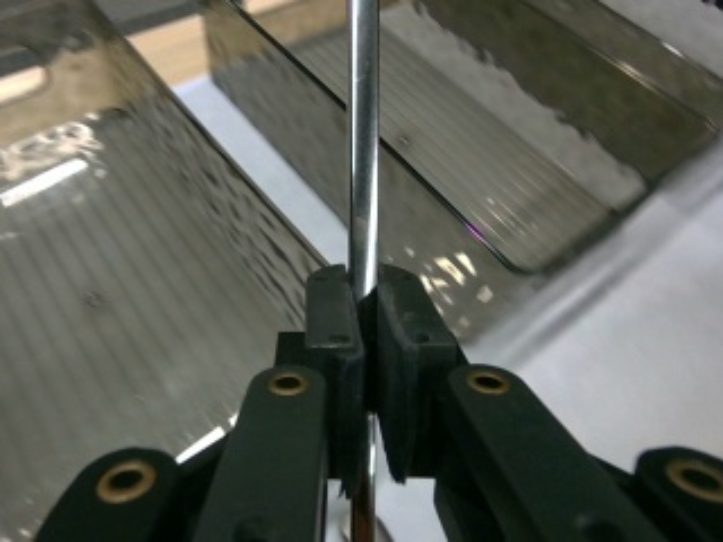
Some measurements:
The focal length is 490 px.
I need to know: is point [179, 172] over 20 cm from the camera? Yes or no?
Yes

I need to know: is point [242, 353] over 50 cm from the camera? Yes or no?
No

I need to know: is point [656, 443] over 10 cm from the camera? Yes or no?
Yes

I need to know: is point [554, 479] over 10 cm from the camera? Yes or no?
No

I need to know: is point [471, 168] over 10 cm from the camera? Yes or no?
Yes

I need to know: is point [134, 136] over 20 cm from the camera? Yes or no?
Yes

